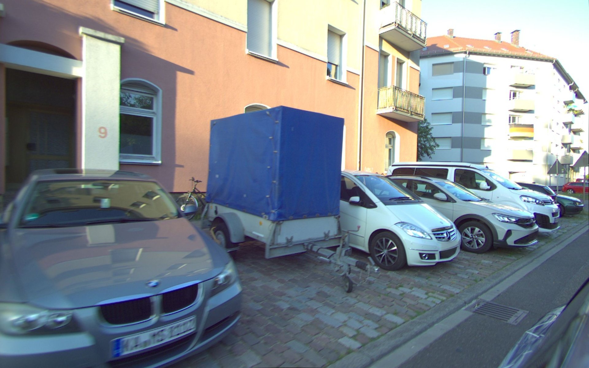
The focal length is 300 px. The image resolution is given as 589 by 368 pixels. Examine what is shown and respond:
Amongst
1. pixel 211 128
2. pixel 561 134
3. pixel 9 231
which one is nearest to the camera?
pixel 9 231

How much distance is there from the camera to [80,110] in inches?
274

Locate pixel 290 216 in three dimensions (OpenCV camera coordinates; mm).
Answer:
(-7, 483, 4309)

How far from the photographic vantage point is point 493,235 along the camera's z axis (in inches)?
239

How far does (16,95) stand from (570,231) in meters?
15.8

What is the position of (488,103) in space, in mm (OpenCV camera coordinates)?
(22893, -8543, 35256)

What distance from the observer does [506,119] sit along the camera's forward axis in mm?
35680

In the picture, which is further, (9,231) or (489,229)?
(489,229)

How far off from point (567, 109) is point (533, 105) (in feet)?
40.6

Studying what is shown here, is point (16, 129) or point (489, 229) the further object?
point (16, 129)

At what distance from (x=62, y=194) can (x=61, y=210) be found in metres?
0.85

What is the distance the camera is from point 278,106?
4153 mm

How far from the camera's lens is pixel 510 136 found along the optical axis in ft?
118

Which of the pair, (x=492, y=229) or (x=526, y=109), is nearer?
(x=492, y=229)

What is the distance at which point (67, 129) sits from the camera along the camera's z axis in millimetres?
8476

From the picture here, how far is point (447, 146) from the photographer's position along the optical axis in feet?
117

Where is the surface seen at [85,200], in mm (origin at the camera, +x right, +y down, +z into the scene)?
(-3051, 285, 4535)

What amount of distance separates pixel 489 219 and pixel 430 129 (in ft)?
86.9

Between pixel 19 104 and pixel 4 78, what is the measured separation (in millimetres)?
1904

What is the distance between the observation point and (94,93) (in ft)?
22.4

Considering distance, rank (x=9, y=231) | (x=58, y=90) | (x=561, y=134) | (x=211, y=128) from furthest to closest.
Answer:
(x=561, y=134)
(x=58, y=90)
(x=211, y=128)
(x=9, y=231)

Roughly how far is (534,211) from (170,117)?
8.80m

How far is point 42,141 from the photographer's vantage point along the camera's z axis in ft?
26.8
